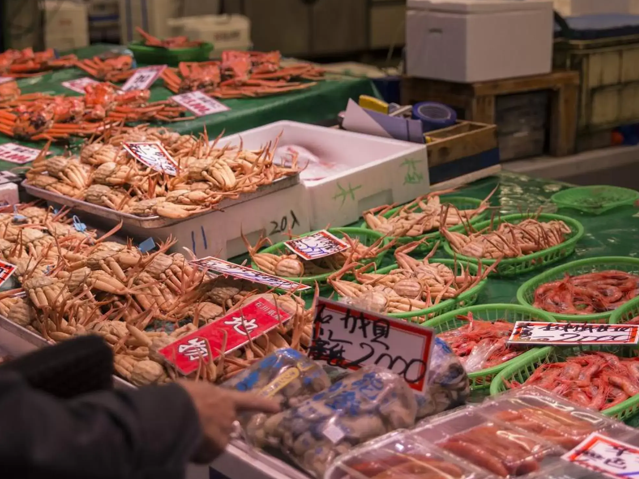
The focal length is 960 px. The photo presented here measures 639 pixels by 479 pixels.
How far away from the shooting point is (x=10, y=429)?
968mm

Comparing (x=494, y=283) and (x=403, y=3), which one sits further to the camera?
(x=403, y=3)

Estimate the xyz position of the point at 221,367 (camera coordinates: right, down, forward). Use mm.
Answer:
(-208, 273, 2047)

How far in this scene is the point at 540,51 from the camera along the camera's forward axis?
4.15m

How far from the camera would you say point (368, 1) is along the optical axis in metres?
10.9

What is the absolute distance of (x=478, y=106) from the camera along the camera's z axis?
158 inches

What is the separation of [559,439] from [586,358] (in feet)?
1.68

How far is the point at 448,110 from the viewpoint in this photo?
12.7 feet

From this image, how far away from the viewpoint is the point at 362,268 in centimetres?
271

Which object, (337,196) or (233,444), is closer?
(233,444)

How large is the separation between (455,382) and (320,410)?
0.97ft

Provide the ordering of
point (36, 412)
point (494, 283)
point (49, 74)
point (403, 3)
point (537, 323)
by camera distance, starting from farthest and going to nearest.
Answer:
point (403, 3)
point (49, 74)
point (494, 283)
point (537, 323)
point (36, 412)

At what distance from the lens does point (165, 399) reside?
45.8 inches

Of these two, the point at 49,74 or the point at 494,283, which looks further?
the point at 49,74

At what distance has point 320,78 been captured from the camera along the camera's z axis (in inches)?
191

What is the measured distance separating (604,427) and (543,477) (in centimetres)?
20

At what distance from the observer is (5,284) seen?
2.58 meters

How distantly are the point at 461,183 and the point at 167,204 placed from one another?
1.27m

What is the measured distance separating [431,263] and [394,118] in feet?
3.12

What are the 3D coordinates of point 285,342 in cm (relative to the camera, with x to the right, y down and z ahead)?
(-8, 24, 220)

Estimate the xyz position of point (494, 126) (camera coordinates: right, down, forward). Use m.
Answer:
(0.69, -0.45, 3.78)

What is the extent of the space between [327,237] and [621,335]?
992mm

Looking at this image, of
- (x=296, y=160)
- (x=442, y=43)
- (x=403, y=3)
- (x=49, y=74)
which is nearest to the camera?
(x=296, y=160)
